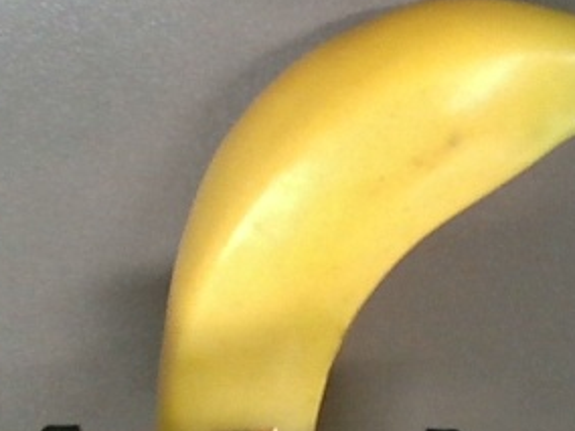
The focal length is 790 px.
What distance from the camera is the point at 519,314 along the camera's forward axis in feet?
0.579

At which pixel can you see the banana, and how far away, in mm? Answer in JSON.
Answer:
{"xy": [314, 203], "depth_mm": 131}

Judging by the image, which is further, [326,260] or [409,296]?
[409,296]

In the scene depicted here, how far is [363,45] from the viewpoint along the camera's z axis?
0.136 m

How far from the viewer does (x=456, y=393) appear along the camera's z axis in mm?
185

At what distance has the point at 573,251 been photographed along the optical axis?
0.170 meters

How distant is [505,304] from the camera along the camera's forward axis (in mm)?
176

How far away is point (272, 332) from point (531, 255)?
0.066 meters

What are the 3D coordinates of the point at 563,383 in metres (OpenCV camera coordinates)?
(0.064, 0.039, 0.182)

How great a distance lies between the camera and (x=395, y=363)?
0.184 metres

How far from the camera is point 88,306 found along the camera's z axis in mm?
184

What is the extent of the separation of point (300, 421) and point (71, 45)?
8.8 cm

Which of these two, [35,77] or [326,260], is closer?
[326,260]

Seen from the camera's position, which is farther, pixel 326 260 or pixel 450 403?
pixel 450 403

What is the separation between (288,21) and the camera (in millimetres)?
156

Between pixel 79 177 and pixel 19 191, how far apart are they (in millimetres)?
15

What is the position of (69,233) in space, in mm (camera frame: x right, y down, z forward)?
(-49, 4, 177)
